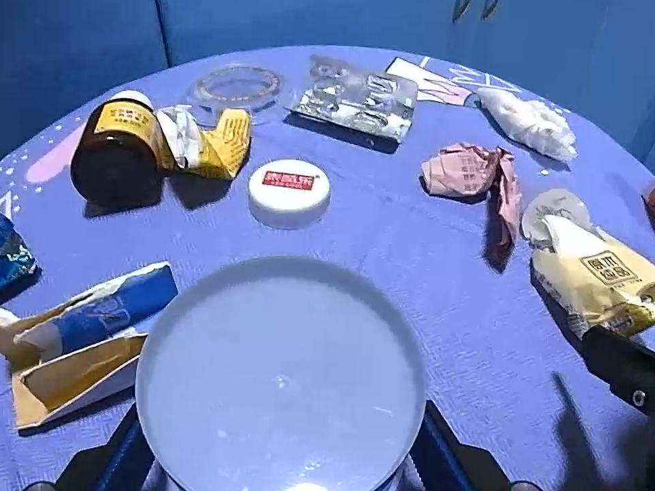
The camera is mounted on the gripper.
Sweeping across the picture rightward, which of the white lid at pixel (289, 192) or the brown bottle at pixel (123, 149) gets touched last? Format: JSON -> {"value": "the white lid"}
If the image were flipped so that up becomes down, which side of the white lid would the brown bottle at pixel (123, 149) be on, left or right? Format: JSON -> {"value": "left"}
